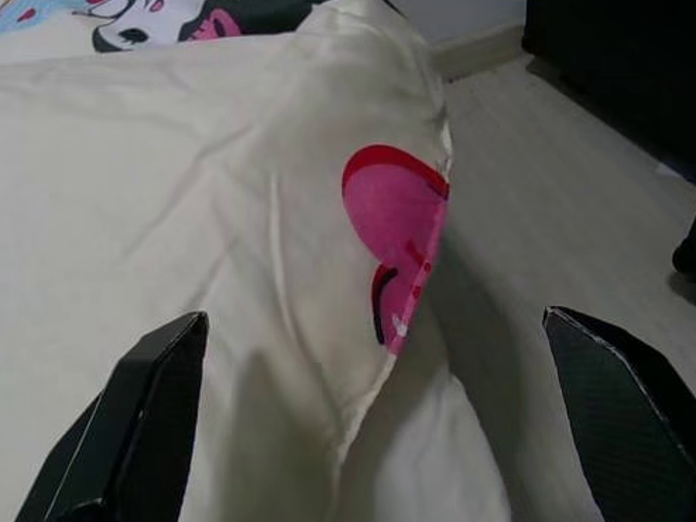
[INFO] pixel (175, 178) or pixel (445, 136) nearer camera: Pixel (175, 178)
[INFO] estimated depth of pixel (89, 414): 8 cm
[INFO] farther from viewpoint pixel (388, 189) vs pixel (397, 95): Pixel (397, 95)
